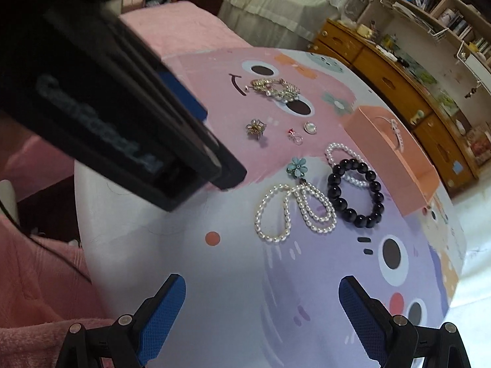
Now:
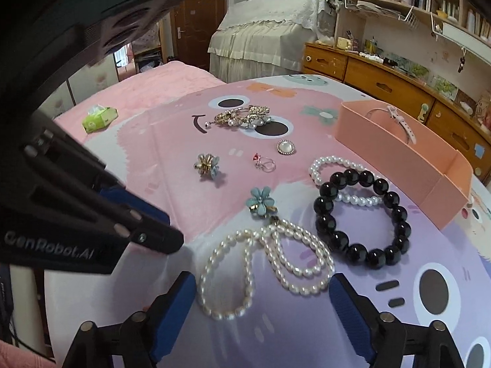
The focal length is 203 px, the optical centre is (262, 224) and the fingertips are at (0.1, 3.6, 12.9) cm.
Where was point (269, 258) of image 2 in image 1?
[299, 206]
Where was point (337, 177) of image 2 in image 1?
[345, 162]
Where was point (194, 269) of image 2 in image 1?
[250, 205]
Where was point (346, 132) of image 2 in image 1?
[354, 128]
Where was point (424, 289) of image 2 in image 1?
[385, 250]
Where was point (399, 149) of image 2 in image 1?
[389, 155]
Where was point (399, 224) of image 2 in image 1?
[377, 204]
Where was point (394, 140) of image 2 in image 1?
[386, 145]
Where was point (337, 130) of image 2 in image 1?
[347, 123]
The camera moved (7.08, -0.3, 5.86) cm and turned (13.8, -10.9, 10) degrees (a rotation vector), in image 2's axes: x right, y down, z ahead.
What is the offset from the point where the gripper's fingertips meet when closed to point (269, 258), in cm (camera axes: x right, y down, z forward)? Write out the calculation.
In image 1: (299, 206)
Lens distortion: small
With the camera's turn undone = (299, 206) rotated by (-13.8, 10.9, -10) degrees = (341, 245)
Parallax in x = 341 - 269 = 72 px
Pixels from centre = 341 - 262 = 79 px
Depth = (focal length × move right - pixels from centre × move ahead) / parallax = (203 × 7.08 - 79 × 5.86) / 72 = (1437.24 - 462.94) / 72 = 974.3 / 72 = 13.5 cm
Right of the camera = (x - centre x) × depth / focal length = (269 - 262) × 13.5 / 203 = 0.5 cm
Down from the camera = (y - centre y) × depth / focal length = (258 - 224) × 13.5 / 203 = 2.3 cm
Offset = (right, down, depth) - fingertips = (0.5, 2.3, 13.5) - (0.1, 3.6, 12.9) = (0.4, -1.3, 0.6) cm
Between the fingers? maybe
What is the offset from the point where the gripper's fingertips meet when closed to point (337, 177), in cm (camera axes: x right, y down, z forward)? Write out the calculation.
In image 1: (345, 162)
Lens distortion: too large to triangulate
Estimated depth ≈ 15.6 cm
Right of the camera ≈ 6.2 cm
Down from the camera ≈ -3.9 cm
Offset = (right, down, depth) - fingertips = (6.2, -3.9, 15.6) - (0.1, 3.6, 12.9) = (6.1, -7.5, 2.7) cm
Between the fingers? no
